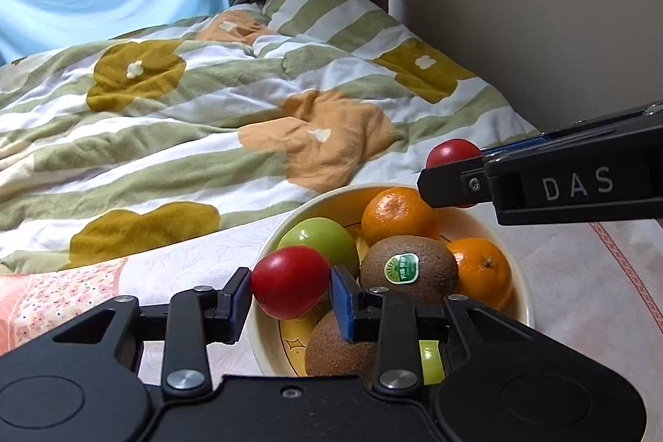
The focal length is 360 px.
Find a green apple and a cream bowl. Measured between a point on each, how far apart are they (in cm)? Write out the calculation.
Green apple: pixel (322, 238), depth ~ 22.7 cm
Cream bowl: pixel (521, 296), depth ~ 21.3 cm
Offset across the image ~ 15.2 cm
Depth offset = 22.7 - 21.3 = 1.4 cm
Straight-line distance = sqrt(offset across the image**2 + depth offset**2) = sqrt(15.2**2 + 1.4**2) = 15.3 cm
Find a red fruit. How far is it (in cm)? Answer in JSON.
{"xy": [291, 282], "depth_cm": 13.6}
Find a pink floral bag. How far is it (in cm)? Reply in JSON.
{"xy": [32, 308], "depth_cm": 24.1}
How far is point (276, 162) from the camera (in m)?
0.59
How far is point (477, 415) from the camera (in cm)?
4.7
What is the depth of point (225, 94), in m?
0.69
